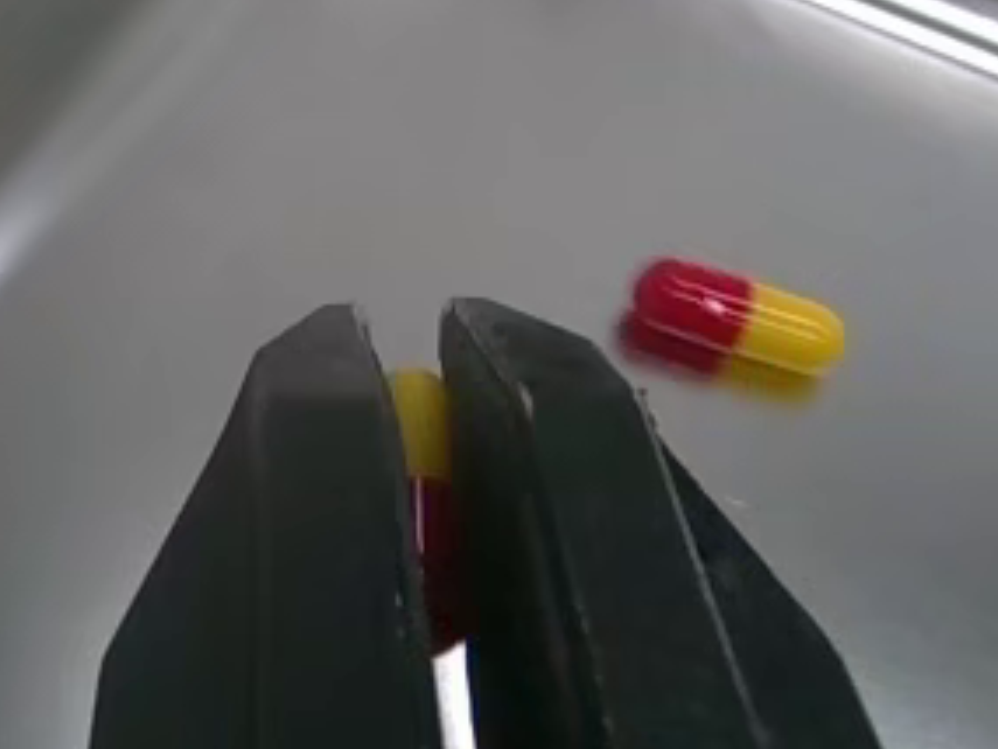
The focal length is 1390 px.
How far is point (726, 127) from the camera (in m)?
0.153
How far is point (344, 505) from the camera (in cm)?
7.1
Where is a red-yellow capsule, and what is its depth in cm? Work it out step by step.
Pixel: (730, 316)
Opposite edges: (636, 295), (842, 351)
Apparent size = √((842 − 636)² + (351 − 295)²) = 213 px
Actual size ≈ 2.0 cm
Depth = focal length × actual size ÷ apparent size = 1390 × 2.0 ÷ 213 = 13.1 cm
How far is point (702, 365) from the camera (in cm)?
13.3
